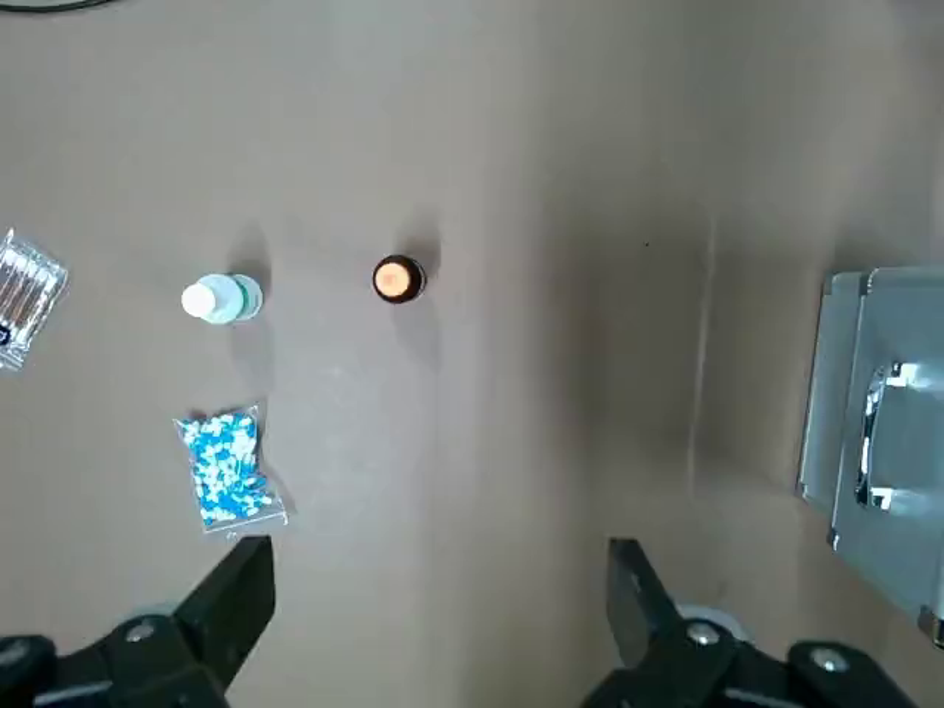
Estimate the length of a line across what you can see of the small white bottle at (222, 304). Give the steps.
Actual span ≈ 4.8 cm
Edges: (222, 273), (222, 325)
Apparent span = 325 − 273 = 52 px
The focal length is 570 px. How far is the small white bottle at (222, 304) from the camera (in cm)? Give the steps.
Distance from the camera = focal length × actual span ÷ apparent span = 570 × 4.8 ÷ 52 = 52.6 cm
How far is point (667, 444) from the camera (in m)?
0.623
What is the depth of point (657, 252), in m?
0.594
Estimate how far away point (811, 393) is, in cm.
61.6
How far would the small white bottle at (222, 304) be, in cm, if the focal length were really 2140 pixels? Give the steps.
Distance from the camera = focal length × actual span ÷ apparent span = 2140 × 4.8 ÷ 52 = 197.5 cm
